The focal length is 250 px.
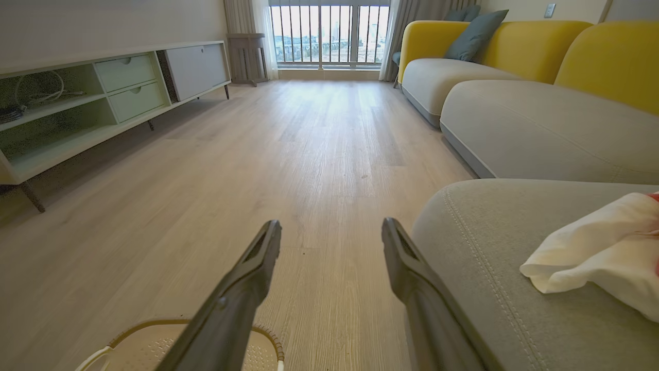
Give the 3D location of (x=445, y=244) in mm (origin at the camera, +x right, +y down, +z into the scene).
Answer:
(175, 89, 381)

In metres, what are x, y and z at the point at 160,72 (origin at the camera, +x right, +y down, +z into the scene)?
(-1.048, -0.699, 1.558)

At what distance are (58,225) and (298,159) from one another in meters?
1.008

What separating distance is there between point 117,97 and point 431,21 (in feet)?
8.821

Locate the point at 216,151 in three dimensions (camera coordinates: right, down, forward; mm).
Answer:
(-653, -193, 1475)

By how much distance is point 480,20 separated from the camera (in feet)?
7.174

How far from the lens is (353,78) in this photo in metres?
3.569

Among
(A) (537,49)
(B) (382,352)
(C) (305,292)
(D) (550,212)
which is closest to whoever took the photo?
(D) (550,212)

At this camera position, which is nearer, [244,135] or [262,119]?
[244,135]

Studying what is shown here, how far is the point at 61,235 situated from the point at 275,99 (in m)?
2.084

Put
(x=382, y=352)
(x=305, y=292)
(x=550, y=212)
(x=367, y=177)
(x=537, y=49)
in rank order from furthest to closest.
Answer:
1. (x=537, y=49)
2. (x=367, y=177)
3. (x=305, y=292)
4. (x=382, y=352)
5. (x=550, y=212)

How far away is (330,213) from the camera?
3.169 ft

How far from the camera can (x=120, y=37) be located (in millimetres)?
1676

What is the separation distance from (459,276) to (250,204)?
852 mm

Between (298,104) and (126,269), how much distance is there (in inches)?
76.68

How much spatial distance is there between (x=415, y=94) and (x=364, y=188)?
1362mm

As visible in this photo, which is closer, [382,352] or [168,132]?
[382,352]

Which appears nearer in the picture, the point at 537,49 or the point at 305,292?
the point at 305,292

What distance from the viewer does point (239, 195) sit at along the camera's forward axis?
3.551ft

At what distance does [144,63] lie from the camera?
1461 mm

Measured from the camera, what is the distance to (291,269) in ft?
2.436

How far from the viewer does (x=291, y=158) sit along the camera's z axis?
1379 mm

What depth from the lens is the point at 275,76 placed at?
3614 millimetres
